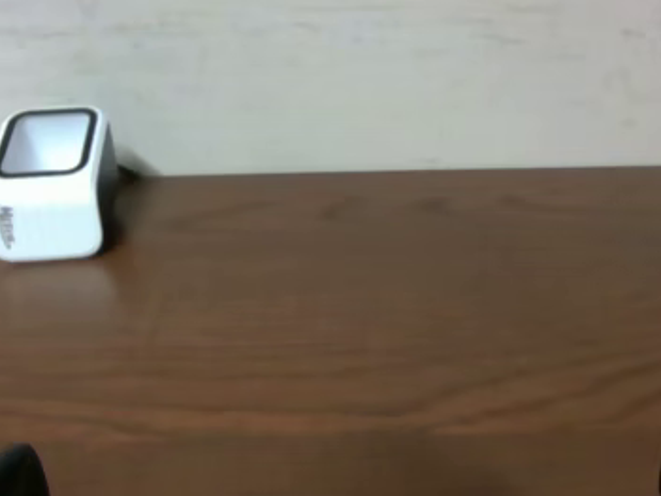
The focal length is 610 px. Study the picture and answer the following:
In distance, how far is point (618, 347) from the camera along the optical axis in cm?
37.1

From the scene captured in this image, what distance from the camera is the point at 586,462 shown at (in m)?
0.296

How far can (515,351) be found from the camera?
1.214 ft

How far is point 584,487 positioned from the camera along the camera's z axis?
0.926ft

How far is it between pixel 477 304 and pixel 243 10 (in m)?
0.331

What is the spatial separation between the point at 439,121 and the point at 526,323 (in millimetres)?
263

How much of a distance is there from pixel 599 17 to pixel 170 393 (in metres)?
0.484

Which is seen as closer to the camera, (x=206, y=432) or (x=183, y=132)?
(x=206, y=432)

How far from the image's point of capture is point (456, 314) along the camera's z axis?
405 mm

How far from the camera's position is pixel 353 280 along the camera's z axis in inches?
17.53

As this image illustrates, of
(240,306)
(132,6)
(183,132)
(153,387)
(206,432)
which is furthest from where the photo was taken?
(183,132)

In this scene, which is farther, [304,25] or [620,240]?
[304,25]

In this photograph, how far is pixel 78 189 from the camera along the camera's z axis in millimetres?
455

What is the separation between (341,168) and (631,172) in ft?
0.941

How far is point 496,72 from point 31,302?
1.442 ft

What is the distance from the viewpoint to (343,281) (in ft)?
1.454

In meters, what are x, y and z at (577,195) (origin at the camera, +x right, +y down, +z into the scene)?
(0.227, -0.048, 0.560)

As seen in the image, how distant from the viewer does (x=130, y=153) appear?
607 millimetres

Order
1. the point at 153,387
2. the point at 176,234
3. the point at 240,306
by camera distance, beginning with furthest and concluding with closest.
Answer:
the point at 176,234
the point at 240,306
the point at 153,387

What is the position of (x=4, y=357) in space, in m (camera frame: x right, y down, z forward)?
(-0.202, 0.068, 0.379)

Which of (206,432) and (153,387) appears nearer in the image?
(206,432)

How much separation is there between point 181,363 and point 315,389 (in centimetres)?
8.6

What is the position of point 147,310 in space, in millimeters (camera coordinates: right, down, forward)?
(-125, 43, 419)
